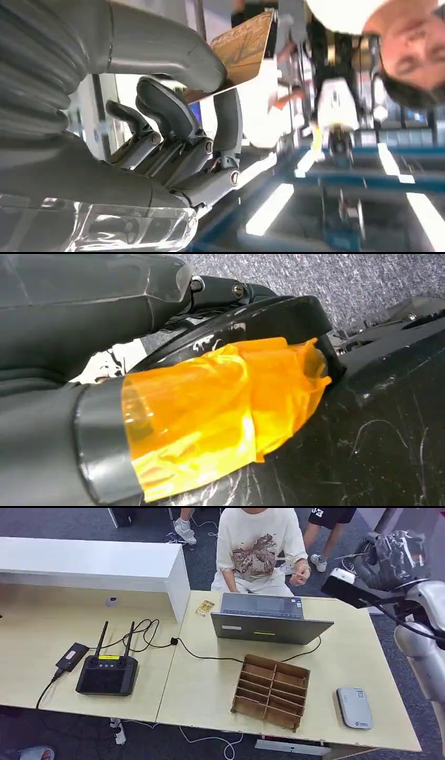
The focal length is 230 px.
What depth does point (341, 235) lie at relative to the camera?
1.669 metres

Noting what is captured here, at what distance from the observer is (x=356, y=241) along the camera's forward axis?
1619 mm
